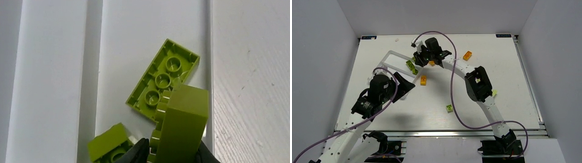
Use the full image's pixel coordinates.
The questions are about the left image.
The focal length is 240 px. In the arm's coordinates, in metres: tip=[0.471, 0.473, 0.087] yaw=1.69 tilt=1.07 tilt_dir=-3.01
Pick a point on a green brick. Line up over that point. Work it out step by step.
Green brick: pixel (181, 127)
Spot straight below the gripper: (170, 144)
Gap right in the picture ~ 0.008 m
Gap up in the picture ~ 0.005 m
Picture right, in the arm's axes = (cos(yaw), sin(yaw)) = (cos(1.69), sin(1.69)) = (-0.119, 0.993)
Picture up, in the arm's axes = (-sin(yaw), cos(yaw)) = (-0.993, -0.119)
Move = gap right * picture right + gap up * picture up = 0.008 * (-0.119, 0.993) + 0.005 * (-0.993, -0.119) = (-0.006, 0.007) m
New position = tip + move = (0.471, 0.473) + (-0.006, 0.007) = (0.465, 0.480) m
Length of the move = sqrt((-0.006)**2 + 0.007**2) = 0.009 m
Lined up before moving (within 0.02 m)? 0.009 < 0.02, so yes
